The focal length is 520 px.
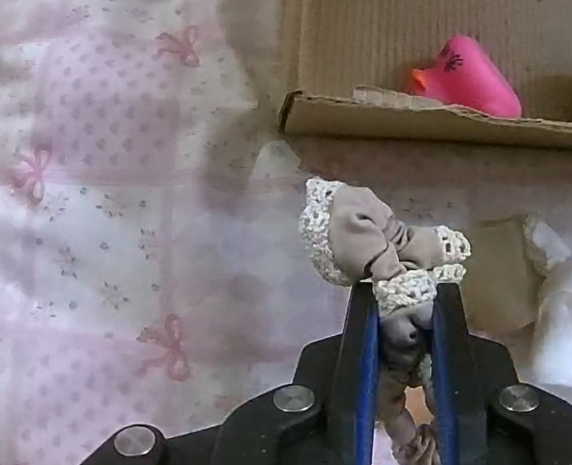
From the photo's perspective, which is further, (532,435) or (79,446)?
(79,446)

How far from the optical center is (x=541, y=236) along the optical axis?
19.3cm

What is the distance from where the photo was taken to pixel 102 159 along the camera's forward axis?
0.659 feet

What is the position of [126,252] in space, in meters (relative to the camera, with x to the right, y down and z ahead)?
(-0.063, 0.009, 0.199)

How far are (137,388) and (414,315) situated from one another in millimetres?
123

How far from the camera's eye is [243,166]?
205mm

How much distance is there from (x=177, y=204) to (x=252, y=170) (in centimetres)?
3.3

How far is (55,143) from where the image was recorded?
0.202m

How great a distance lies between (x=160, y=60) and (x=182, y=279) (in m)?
0.092

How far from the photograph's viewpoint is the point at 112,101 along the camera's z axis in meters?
0.201

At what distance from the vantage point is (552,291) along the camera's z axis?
0.182 meters

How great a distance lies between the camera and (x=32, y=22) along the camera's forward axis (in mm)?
210

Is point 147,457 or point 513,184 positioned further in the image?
point 513,184

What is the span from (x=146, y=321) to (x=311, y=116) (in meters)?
0.102

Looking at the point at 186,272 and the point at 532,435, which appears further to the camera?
the point at 186,272

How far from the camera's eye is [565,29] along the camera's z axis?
221 mm

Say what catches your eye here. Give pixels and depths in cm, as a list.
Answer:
- white soft toy (569, 320): 17.4 cm
- pink soft toy (466, 78): 18.6 cm

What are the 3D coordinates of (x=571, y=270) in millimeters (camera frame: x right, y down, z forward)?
(112, 18, 184)
